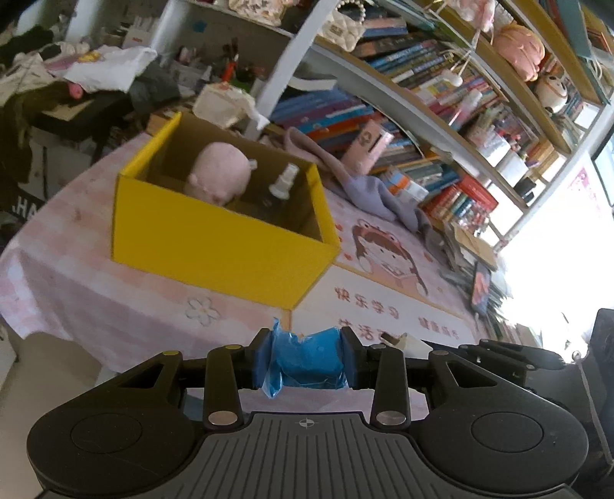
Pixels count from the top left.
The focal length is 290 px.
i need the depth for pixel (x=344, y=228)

610 millimeters

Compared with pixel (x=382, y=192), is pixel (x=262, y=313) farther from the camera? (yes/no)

No

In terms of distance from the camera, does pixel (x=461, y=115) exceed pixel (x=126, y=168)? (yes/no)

Yes

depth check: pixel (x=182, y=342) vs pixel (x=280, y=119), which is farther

Pixel (x=280, y=119)

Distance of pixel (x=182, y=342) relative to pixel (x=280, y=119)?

687 millimeters

